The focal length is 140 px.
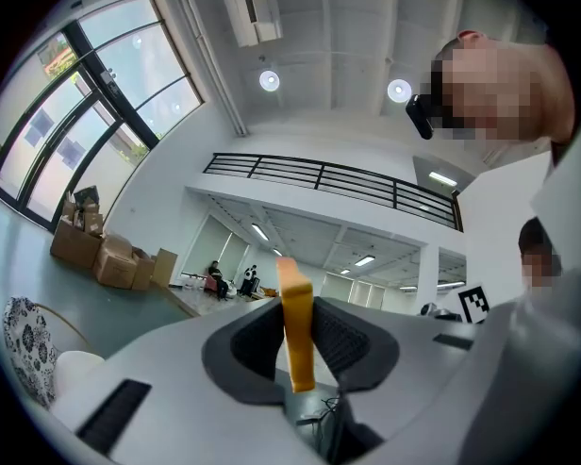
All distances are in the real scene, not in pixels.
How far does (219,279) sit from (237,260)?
192.5 centimetres

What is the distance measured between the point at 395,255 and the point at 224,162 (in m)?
5.129

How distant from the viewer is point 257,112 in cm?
386.5

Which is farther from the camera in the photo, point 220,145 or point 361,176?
point 220,145

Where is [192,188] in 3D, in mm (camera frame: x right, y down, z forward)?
(-2383, -1072, 3003)

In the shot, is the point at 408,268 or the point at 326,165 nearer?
the point at 326,165

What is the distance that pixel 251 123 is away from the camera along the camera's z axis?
12.108 feet

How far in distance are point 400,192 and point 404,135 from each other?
202.0 cm

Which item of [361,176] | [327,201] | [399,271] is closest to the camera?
[327,201]

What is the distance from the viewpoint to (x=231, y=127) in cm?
371.4

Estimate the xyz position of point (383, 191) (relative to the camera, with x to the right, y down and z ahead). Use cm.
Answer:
(180.9, -78.7, 242.4)

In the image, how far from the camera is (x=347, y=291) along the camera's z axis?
6.425 m

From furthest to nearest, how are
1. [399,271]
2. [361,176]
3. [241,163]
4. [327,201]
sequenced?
[399,271] → [241,163] → [361,176] → [327,201]

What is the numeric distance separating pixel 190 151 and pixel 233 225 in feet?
10.475

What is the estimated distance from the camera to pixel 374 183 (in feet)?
8.310

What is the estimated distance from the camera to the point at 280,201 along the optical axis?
240.2 cm

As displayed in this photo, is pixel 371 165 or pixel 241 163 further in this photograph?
pixel 241 163

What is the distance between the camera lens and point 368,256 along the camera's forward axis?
3.094 meters

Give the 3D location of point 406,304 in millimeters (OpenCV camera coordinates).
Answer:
(5809, 3667, 5584)

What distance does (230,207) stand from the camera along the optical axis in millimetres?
4069

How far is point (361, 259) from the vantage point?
3.466 metres

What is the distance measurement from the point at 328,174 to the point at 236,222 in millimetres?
3980

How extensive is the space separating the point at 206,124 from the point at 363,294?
9001 millimetres
